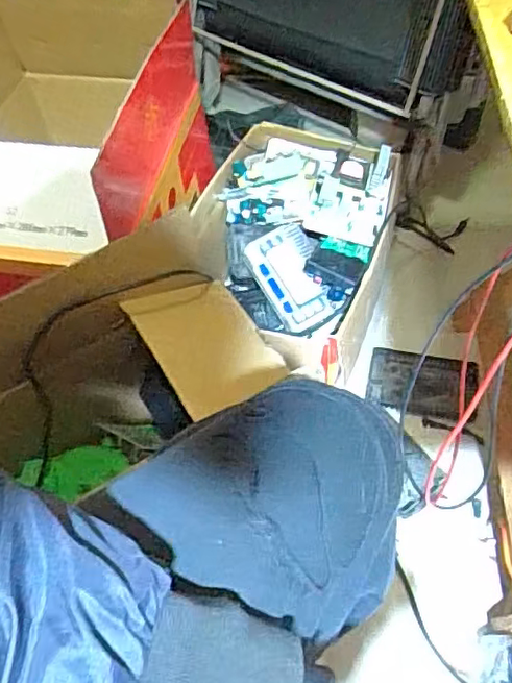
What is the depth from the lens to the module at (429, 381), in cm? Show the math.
Edges: (368, 376), (475, 392)
Real span parallel to the image plane ≈ 16.3 cm
Span in pixels = √((475 - 368)² + (392 - 376)²) = 108 px
Focal length ≈ 620 px
Depth = focal length · real span / span in pixels = 620 · 16.3 / 108 = 93.6 cm
